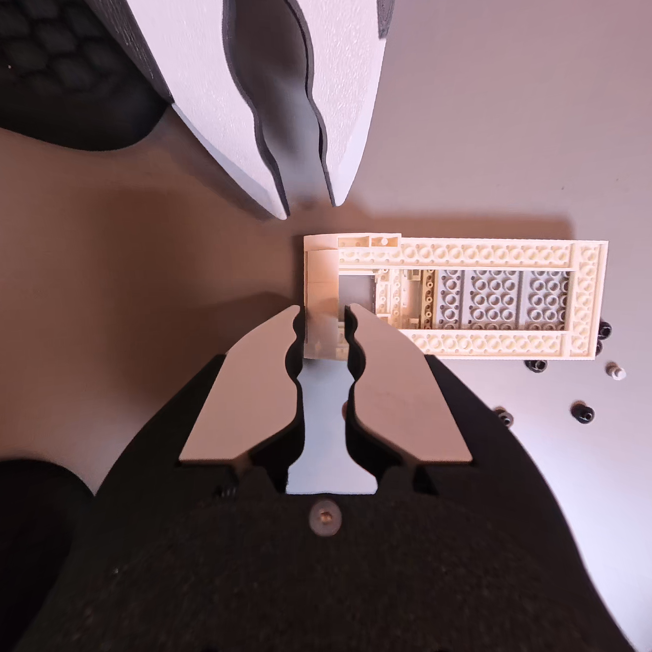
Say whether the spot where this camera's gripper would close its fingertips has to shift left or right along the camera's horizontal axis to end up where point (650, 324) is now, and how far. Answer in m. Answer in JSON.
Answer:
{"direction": "right", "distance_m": 0.196}

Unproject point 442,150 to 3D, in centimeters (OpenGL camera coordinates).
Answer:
(6.5, 9.7, -15.2)

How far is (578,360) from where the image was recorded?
16.7 cm

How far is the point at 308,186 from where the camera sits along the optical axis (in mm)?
153

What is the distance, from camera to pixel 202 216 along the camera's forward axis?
15.4 cm

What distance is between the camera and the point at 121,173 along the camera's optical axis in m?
0.150

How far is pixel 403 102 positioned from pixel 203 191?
120 millimetres

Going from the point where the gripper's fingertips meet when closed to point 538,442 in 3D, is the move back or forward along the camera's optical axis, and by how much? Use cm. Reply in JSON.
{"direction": "forward", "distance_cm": 2.7}

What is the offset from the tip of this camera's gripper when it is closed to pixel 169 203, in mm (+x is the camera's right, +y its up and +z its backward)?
(-87, 60, -8)

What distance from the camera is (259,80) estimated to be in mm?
147

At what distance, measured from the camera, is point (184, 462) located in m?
0.062

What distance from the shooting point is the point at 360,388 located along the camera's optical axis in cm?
8.1

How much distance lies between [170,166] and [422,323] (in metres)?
0.164

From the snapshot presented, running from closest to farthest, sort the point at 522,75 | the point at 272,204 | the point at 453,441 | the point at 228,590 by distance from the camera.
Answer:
the point at 228,590
the point at 453,441
the point at 272,204
the point at 522,75

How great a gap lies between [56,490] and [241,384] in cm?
16.8

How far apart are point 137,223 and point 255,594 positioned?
0.177 metres

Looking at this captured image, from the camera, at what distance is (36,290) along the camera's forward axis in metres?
0.156

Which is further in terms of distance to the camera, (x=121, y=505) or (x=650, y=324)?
(x=650, y=324)

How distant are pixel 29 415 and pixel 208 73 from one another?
0.682 ft

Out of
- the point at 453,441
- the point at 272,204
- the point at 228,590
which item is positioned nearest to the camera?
the point at 228,590

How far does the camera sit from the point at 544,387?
16.8cm

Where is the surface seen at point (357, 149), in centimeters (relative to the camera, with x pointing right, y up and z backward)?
(1.3, 7.0, -10.9)

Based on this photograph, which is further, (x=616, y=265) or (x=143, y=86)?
(x=616, y=265)

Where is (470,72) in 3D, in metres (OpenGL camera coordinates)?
(0.078, 0.137, -0.148)

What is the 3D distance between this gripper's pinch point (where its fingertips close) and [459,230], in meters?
0.091

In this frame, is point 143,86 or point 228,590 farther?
point 143,86

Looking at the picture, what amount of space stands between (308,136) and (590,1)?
0.165 meters
